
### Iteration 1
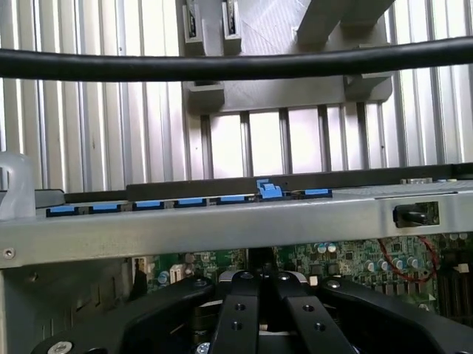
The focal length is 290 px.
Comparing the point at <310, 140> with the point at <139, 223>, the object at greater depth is the point at <310, 140>.
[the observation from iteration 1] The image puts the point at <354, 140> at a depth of 0.294 m.
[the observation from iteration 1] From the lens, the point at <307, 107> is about 0.292 m away.

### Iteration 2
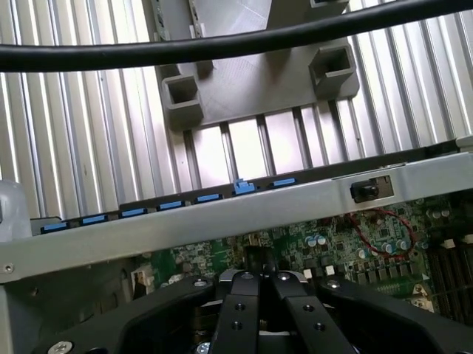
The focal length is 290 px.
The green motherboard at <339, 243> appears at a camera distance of 0.279 m.
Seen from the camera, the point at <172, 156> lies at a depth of 0.304 m.
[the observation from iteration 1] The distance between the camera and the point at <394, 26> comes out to 0.299 m.
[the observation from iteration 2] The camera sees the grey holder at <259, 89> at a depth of 0.304 m.
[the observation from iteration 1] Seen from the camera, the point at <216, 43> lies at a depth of 0.283 m.
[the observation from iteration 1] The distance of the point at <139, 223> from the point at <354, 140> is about 0.245 m.
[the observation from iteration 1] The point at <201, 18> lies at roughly 0.279 m from the camera.
